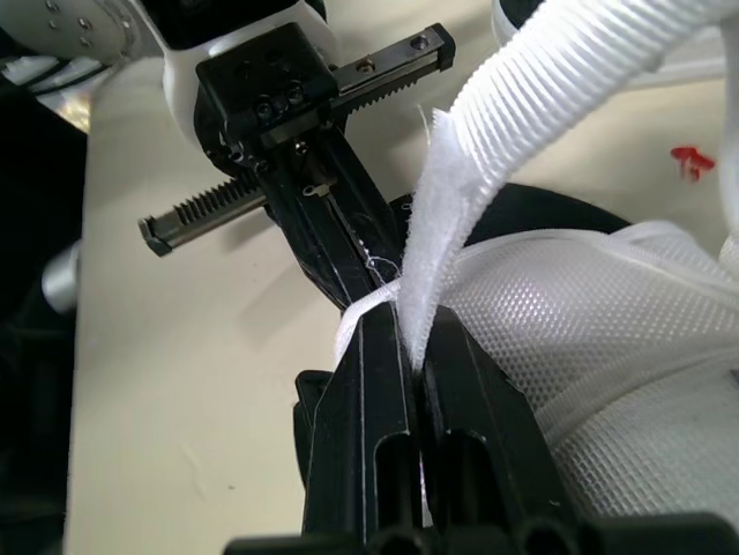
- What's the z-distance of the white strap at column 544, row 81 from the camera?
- I'd estimate 5.7 cm.
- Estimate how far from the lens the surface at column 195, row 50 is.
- The surface at column 195, row 50 sits about 13.1 cm away.
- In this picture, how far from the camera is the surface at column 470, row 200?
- About 6.3 cm from the camera.
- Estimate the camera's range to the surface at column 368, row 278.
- It's roughly 13.3 cm from the lens.
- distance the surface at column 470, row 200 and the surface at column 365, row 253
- 7.4 cm
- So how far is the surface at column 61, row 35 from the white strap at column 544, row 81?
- Around 24.1 cm, point to point.
